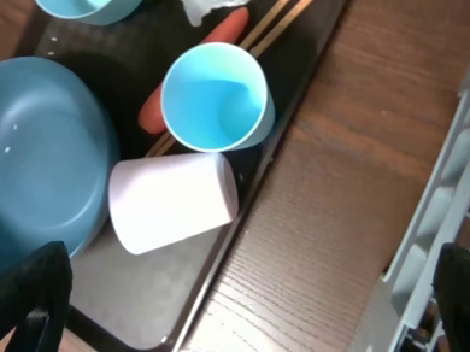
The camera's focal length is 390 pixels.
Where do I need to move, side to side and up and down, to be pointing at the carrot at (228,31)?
Left by 0.028 m / up by 0.010 m
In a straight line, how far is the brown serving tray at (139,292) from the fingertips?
Around 0.298 m
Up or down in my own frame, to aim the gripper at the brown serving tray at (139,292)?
Down
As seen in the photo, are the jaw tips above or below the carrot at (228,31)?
Below
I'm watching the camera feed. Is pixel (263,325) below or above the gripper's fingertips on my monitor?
Below
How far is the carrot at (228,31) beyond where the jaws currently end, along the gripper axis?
Around 0.275 m
